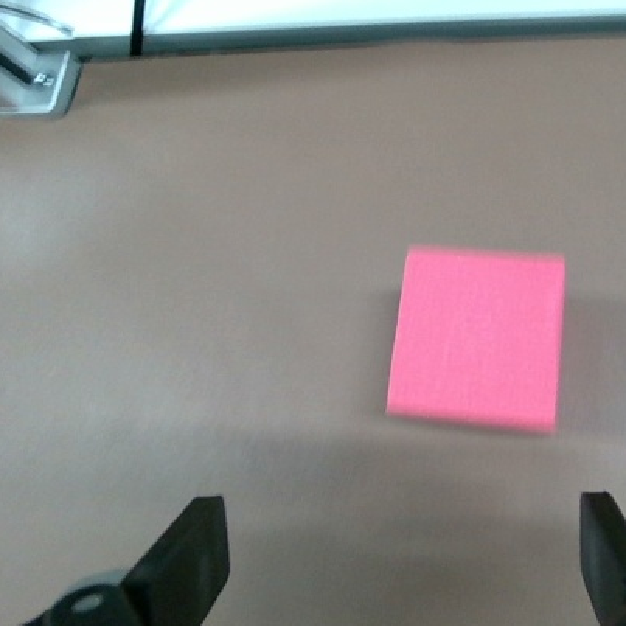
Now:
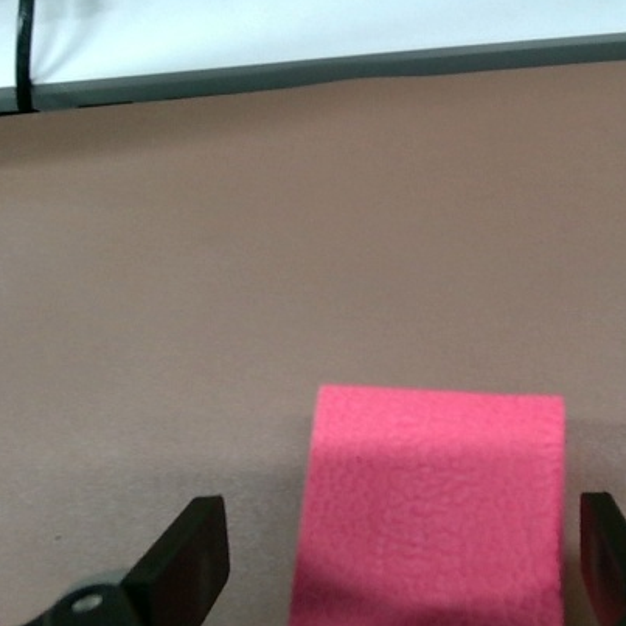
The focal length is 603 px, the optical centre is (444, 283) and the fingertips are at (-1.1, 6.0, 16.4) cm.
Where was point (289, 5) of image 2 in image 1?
out of view
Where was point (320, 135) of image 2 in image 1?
[383, 86]
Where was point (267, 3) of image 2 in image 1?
out of view
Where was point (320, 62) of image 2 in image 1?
[380, 27]
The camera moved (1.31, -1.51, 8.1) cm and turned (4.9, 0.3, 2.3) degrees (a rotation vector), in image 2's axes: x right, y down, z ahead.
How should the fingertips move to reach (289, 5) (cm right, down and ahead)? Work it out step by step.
In image 1: out of view, so can't triangulate
Depth by eye ≈ 28.8 cm
Right of the camera ≈ -7.5 cm
Down from the camera ≈ -13.4 cm
From the fingertips = (right, down, depth) - fingertips = (-7.5, -13.4, 28.8) - (-1.1, 6.0, 16.4) = (-6.4, -19.4, 12.4) cm
Is that point where the fingertips would close? no
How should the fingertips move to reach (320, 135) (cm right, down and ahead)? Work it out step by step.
In image 1: (383, 86)
Lens distortion: small
With the camera's turn undone = (383, 86) rotated by (-4.9, -0.3, -2.3) degrees = (375, 144)
Parallax in x = 375 - 320 = 55 px
Pixels from centre = 375 - 444 = -69 px
Depth = (focal length * move right - pixels from centre * move ahead) / parallax = (603 * 1.31 - (-69) * 8.1) / 55 = (789.93 - (-558.9)) / 55 = 1348.83 / 55 = 24.5 cm
Right of the camera = (x - centre x) * depth / focal length = (320 - 444) * 24.5 / 603 = -5.0 cm
Down from the camera = (y - centre y) * depth / focal length = (135 - 283) * 24.5 / 603 = -6.0 cm
From the fingertips = (right, down, depth) - fingertips = (-5.0, -6.0, 24.5) - (-1.1, 6.0, 16.4) = (-3.9, -12.0, 8.1) cm
Is that point where the fingertips would close? no
